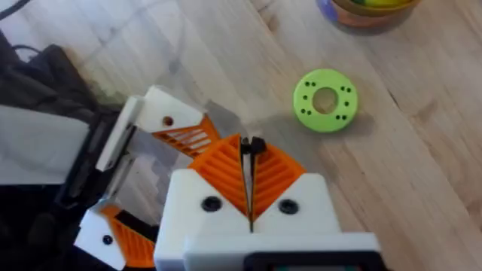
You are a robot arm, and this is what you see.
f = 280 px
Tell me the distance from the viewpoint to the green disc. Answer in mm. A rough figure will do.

383

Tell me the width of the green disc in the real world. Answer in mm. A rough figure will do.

86

